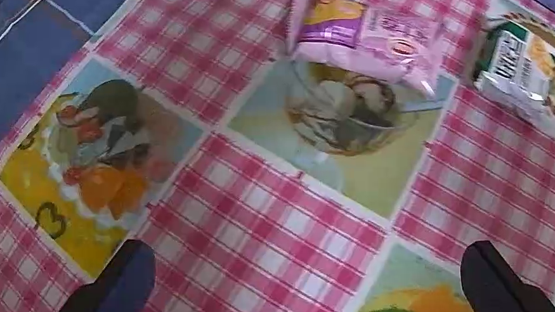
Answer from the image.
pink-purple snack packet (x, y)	[365, 37]
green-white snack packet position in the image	[523, 68]
